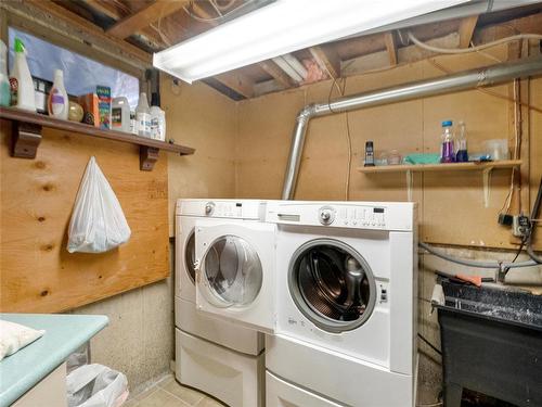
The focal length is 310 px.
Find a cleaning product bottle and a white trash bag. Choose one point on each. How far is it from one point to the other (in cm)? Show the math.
Cleaning product bottle: pixel (22, 80), depth ≈ 121.1 cm
White trash bag: pixel (97, 215), depth ≈ 140.6 cm
Gap in the image plane ≈ 56.2 cm
Depth gap = 140.6 - 121.1 = 19.5 cm
Distance = √(gap in the image plane² + depth gap²) = √(56.2² + 19.5²) = 59.5 cm
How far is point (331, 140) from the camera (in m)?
2.03
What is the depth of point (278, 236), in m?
1.43
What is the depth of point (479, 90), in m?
1.60
